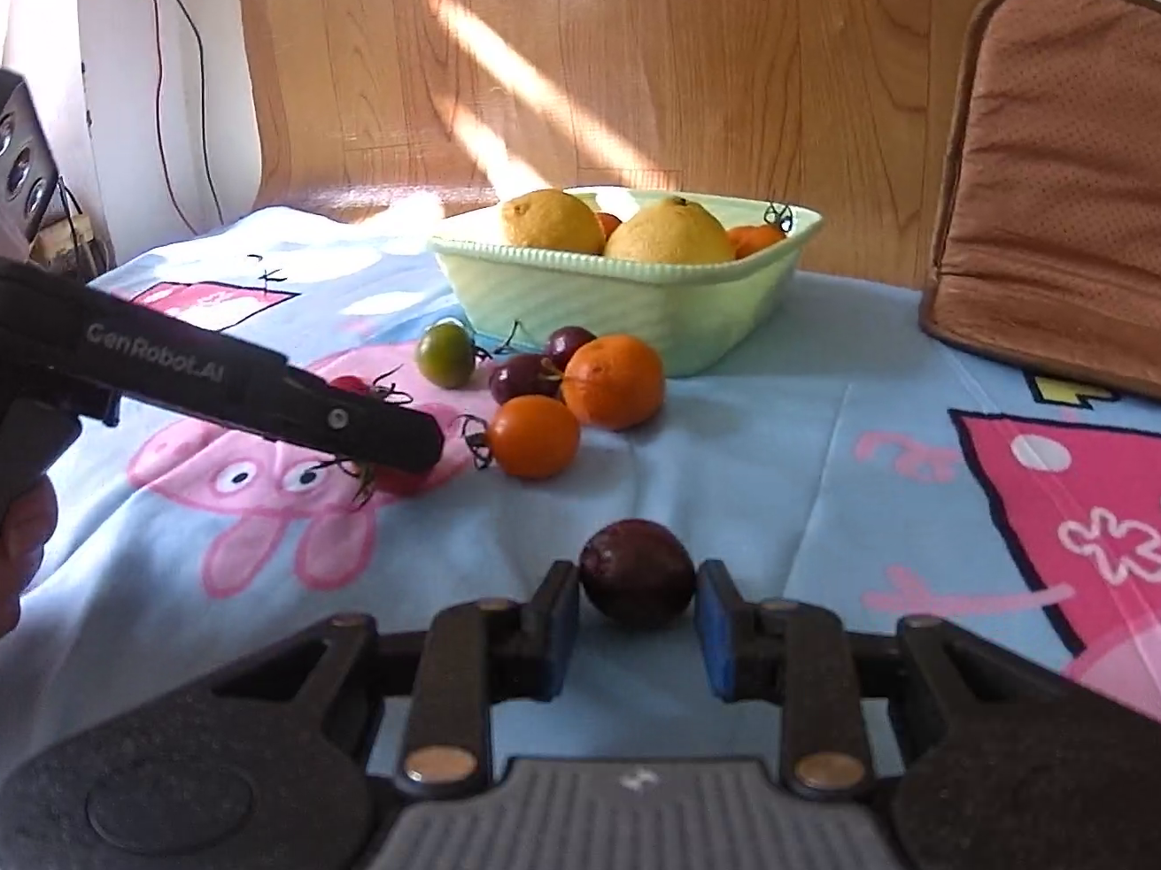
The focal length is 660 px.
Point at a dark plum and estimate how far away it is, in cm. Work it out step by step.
Position in the image: (637, 569)
Edge pixels: (596, 532), (680, 616)
Apparent size = √((680 - 596)² + (616 - 532)²) = 119 px
Real size ≈ 2.7 cm
Distance from the camera = focal length · real size / apparent size = 660 · 2.7 / 119 = 15.0 cm
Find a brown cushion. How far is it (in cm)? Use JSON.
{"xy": [1148, 209], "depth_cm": 32.8}
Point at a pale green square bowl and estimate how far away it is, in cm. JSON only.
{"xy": [695, 313], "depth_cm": 26.2}
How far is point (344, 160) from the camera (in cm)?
59.5
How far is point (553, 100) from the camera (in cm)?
48.0
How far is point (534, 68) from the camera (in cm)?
47.0
